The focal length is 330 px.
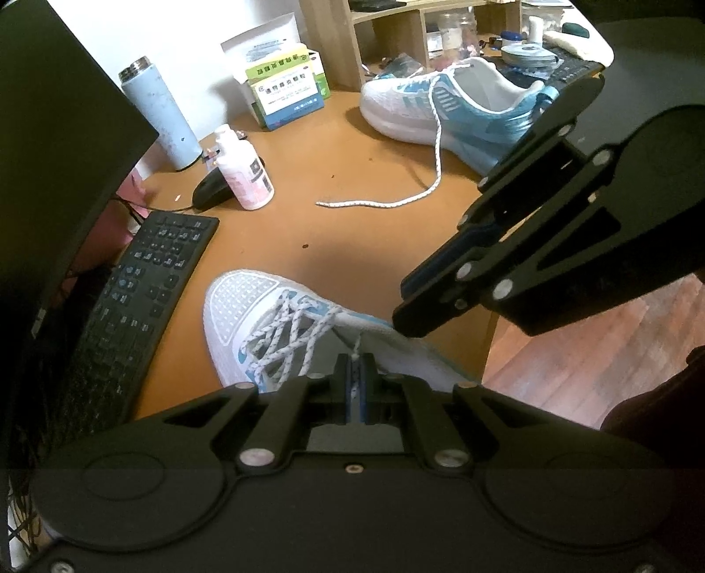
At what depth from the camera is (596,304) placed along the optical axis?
6.8 cm

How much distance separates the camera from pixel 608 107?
0.080m

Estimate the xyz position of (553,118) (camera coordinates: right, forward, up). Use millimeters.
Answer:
(90, 114, 75)

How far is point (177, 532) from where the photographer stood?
34 mm

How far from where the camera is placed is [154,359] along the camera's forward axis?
0.961 feet

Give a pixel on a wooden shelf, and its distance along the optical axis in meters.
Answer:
(396, 26), 0.482 meters

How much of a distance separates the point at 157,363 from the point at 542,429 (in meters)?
0.340

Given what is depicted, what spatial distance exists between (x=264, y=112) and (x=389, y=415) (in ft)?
1.617

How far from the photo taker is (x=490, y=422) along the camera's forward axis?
72 millimetres

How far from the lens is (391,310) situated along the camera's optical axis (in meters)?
0.272

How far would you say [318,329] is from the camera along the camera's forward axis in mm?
169

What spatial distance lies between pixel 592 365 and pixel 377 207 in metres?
0.995

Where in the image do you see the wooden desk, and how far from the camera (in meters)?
(352, 149), 0.404 meters

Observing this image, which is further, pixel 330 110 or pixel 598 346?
pixel 598 346

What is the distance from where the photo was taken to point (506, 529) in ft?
0.125

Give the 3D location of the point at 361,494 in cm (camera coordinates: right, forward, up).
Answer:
(0.1, 5.0, -3.8)

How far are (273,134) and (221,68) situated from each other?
203mm

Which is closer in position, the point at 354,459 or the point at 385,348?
the point at 354,459

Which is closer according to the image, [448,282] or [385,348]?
[448,282]

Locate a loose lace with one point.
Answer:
(396, 203)
